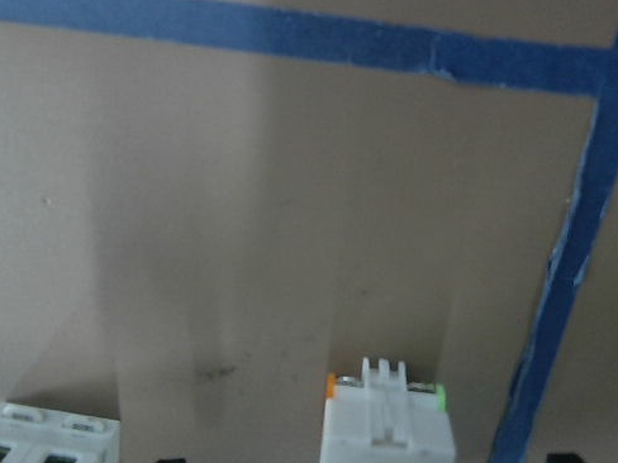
Operator: Depth to pixel (133, 163), please. Round it.
Robot: approximately 6 inches
Operator: Say whether pixel (470, 378) sits closer to the lens than pixel (448, 144) does.
Robot: nope
Operator: Depth to pixel (291, 184), please. Round it.
Robot: approximately 6 inches
Operator: Could you check if pixel (189, 395) is closer to the camera than 3 inches?
Robot: nope
Operator: What's the depth of pixel (474, 6) in this frame? Round it.
Robot: approximately 5 inches
